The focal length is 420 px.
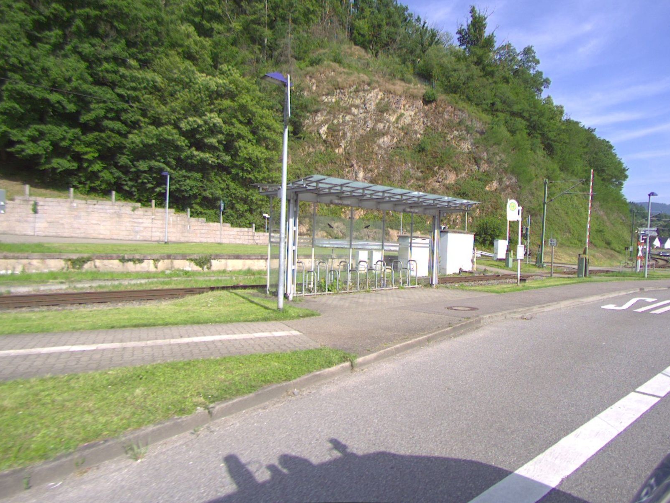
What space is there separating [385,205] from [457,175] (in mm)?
49632

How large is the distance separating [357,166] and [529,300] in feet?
149

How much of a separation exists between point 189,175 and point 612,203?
75.4 m

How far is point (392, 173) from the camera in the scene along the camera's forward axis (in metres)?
55.8

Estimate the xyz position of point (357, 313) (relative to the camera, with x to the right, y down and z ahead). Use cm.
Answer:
(48, 126, 877)

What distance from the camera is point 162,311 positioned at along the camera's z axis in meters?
9.48

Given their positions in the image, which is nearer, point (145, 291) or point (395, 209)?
point (395, 209)

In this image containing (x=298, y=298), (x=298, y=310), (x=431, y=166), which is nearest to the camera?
(x=298, y=310)

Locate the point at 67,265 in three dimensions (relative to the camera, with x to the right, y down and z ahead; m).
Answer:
(-11.38, 0.55, 18.13)

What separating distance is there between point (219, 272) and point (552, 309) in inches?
628

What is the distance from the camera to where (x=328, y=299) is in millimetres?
10789

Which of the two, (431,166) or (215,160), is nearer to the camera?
(215,160)

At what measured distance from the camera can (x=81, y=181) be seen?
39.5 m

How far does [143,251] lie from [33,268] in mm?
4436

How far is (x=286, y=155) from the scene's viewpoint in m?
8.23

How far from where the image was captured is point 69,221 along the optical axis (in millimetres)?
34882

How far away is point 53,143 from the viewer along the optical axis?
118 feet

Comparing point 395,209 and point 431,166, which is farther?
point 431,166

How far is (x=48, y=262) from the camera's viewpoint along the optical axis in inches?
700

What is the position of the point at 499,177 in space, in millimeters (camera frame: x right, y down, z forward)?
(24009, -10390, 59503)

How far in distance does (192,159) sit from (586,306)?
1361 inches

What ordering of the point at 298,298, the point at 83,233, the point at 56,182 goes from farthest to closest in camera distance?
the point at 56,182 → the point at 83,233 → the point at 298,298

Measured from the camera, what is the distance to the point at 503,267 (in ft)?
107
